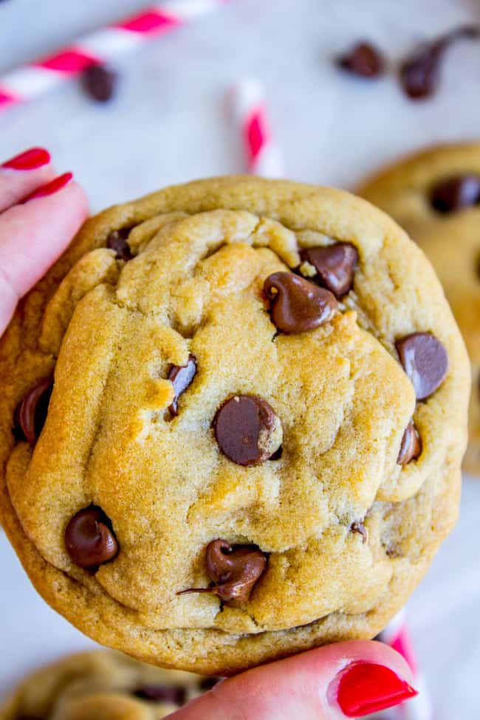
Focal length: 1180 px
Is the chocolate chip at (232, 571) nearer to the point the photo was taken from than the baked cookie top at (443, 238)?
yes
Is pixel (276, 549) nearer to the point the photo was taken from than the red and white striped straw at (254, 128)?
yes
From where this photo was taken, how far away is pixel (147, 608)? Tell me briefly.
Approximately 8.0 inches.
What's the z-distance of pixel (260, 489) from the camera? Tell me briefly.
Roughly 7.9 inches from the viewpoint.
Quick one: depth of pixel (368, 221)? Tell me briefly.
Estimated at 8.6 inches.
